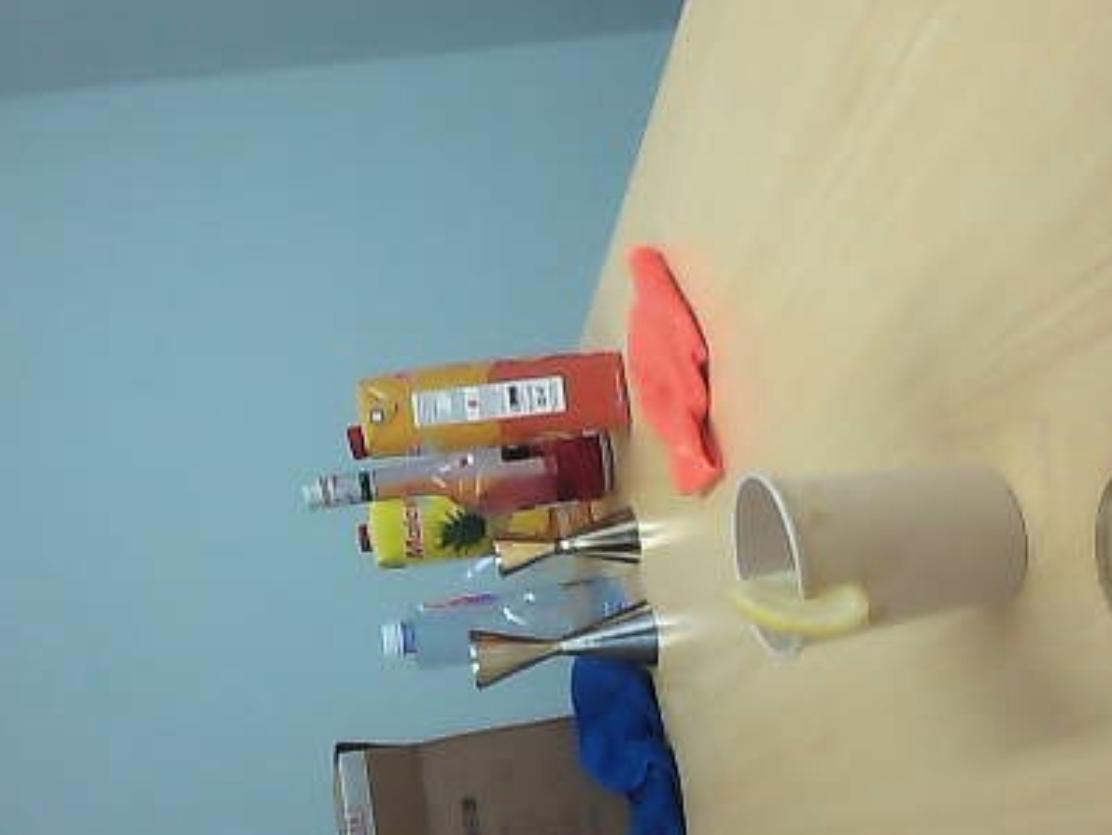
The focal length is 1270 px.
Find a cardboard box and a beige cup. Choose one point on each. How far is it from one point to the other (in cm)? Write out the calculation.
Cardboard box: pixel (452, 802), depth ≈ 127.7 cm
Beige cup: pixel (931, 542), depth ≈ 47.5 cm
Difference in the image plane ≈ 39.2 cm
Depth difference = 127.7 - 47.5 = 80.2 cm
Straight-line distance = √(difference in the image plane² + depth difference²) = √(39.2² + 80.2²) = 89.3 cm
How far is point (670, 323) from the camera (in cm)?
88.4
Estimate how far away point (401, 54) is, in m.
2.682
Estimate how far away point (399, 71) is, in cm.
270.6
